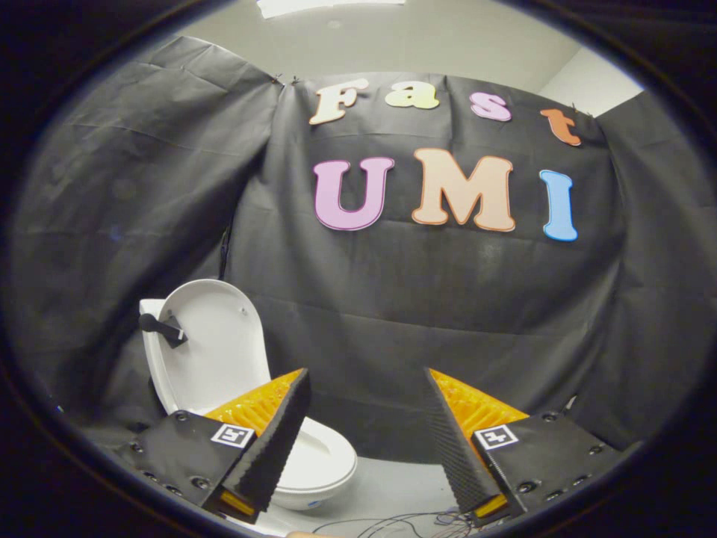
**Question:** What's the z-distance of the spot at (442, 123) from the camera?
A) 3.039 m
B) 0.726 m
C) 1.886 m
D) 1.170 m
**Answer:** B)

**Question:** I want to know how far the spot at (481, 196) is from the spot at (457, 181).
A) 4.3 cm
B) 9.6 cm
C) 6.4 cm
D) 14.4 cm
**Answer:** B)

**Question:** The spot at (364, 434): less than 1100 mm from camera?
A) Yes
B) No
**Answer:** A)

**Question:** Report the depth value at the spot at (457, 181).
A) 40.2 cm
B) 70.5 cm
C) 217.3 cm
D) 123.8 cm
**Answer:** B)

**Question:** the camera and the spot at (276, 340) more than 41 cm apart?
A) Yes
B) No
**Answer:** A)

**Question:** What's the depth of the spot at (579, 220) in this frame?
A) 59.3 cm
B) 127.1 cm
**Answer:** A)

